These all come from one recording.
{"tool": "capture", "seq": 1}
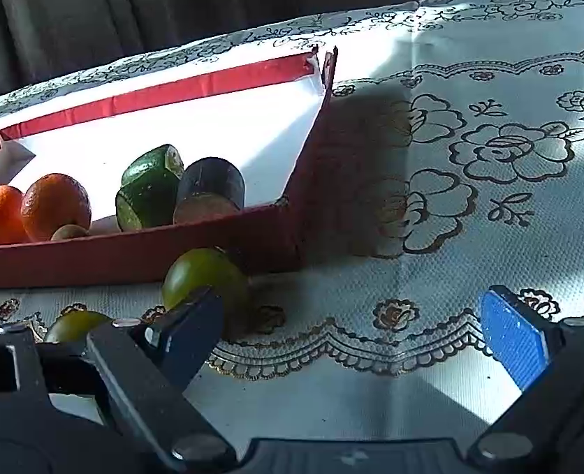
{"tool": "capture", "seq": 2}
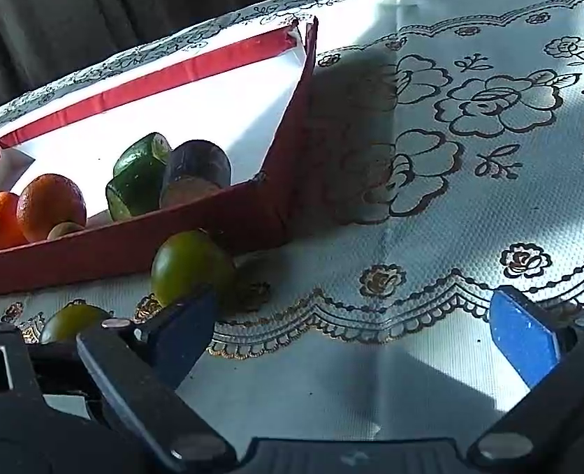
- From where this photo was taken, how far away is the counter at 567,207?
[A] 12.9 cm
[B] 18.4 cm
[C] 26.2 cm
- B
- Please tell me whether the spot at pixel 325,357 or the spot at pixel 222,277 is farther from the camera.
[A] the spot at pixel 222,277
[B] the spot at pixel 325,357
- A
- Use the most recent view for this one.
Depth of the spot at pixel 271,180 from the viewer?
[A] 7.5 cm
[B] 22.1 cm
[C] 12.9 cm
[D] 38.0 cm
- B
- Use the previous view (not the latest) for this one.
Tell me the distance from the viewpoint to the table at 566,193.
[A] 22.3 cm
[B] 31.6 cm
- A
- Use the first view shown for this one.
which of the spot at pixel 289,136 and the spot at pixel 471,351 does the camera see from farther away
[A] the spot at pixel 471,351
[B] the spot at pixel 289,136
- B
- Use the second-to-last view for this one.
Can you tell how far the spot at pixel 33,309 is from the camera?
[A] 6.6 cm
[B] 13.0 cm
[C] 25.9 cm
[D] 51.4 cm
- C
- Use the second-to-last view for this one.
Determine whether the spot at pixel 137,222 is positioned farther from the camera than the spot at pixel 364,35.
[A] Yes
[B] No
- B
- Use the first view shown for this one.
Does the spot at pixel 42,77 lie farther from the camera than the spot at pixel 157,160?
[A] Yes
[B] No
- A
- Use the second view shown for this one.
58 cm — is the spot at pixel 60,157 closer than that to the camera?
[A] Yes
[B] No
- A
